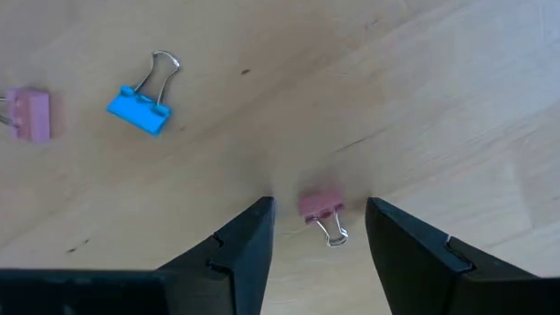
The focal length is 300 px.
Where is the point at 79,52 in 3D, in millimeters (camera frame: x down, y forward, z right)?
(-30, 83, -56)

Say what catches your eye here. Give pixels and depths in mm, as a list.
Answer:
- pink binder clip (322, 211): 104 mm

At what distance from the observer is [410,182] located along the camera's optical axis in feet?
0.33

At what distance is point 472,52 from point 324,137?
0.163 feet

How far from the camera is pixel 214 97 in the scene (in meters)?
0.09

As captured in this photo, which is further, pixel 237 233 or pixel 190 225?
pixel 190 225

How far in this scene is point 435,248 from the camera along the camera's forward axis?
0.07 m

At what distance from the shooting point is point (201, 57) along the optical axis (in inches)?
3.33

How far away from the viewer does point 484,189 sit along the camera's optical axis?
0.10 metres

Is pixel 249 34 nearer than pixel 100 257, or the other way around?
pixel 249 34

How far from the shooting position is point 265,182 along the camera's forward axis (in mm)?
99

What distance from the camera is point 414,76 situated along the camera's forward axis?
0.286 feet

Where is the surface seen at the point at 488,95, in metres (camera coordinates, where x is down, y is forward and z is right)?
(-0.019, 0.090, 0.064)

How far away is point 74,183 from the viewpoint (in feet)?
0.32

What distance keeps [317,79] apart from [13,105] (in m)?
0.09

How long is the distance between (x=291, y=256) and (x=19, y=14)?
0.360ft

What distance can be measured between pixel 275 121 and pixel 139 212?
0.06 metres
